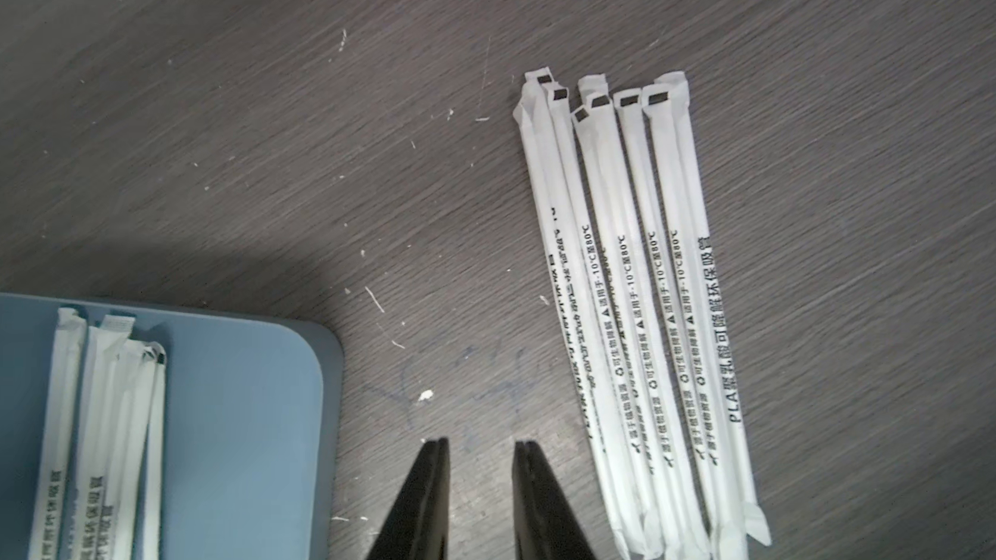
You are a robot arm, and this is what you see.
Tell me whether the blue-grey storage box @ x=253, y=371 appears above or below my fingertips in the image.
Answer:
above
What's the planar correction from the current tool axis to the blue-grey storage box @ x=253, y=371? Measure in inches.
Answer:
left by 5.3 in, down by 3.0 in
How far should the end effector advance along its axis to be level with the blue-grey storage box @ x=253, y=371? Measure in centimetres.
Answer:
10.2 cm
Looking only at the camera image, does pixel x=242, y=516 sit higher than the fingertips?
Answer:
no
